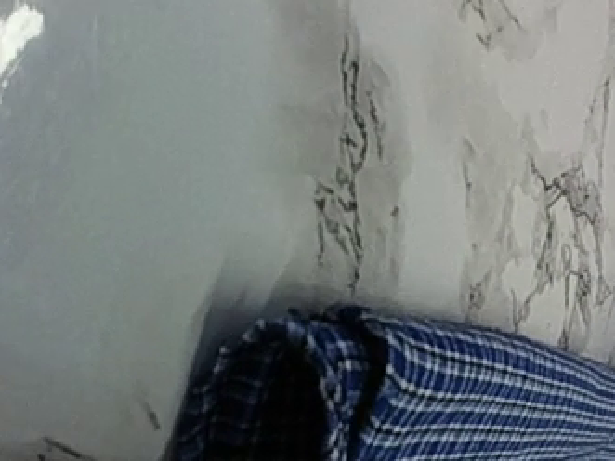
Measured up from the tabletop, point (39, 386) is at 0.0 cm.
